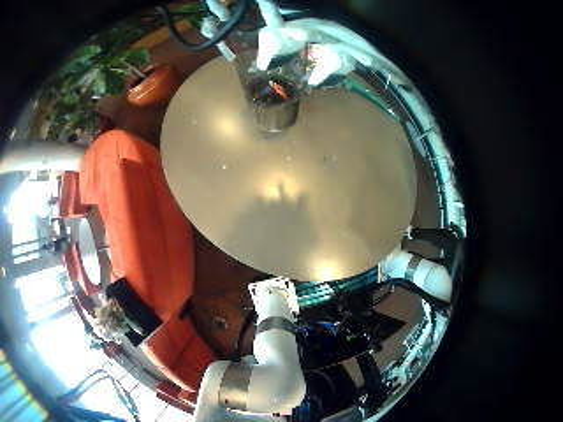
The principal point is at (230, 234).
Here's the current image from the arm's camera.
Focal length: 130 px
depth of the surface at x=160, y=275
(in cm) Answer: Close to 75.1 centimetres.
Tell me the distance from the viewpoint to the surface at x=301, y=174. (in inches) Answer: Estimated at 10.1 inches.
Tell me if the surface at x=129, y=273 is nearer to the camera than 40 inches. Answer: yes
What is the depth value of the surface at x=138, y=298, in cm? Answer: I'd estimate 64.5 centimetres.
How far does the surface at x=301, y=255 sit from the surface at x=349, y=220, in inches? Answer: It comes to 5.7 inches.
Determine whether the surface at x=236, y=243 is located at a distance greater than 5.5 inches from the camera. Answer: yes
